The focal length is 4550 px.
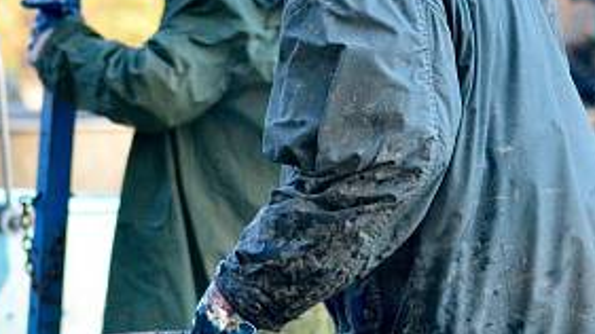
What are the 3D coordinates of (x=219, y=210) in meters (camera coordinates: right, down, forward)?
(-0.17, 0.09, 9.59)

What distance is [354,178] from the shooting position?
6.55m

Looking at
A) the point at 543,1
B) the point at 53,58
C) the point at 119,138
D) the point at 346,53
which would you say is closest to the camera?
the point at 346,53

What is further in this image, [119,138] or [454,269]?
[119,138]

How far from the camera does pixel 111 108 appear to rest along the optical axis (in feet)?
30.9

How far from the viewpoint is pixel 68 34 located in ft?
31.5

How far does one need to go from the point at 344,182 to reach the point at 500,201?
1.69ft

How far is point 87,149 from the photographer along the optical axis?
15.4 metres

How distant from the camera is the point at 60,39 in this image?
9.60m

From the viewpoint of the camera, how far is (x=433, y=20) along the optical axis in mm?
6655

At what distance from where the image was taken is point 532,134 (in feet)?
23.1

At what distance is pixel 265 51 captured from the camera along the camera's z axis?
373 inches

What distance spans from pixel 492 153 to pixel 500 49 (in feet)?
0.53

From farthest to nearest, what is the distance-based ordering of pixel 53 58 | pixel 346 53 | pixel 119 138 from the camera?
pixel 119 138 > pixel 53 58 > pixel 346 53

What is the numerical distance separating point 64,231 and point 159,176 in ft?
1.27

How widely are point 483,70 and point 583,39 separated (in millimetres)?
16039

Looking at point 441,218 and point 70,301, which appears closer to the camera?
point 441,218

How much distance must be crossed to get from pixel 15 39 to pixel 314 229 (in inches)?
1753

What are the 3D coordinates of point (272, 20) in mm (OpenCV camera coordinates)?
(-53, -309, 9545)

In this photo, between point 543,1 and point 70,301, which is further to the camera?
point 70,301

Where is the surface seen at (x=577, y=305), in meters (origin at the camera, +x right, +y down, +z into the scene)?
(0.44, 0.22, 7.14)

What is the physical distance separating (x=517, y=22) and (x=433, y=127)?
0.59m

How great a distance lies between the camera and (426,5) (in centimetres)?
665
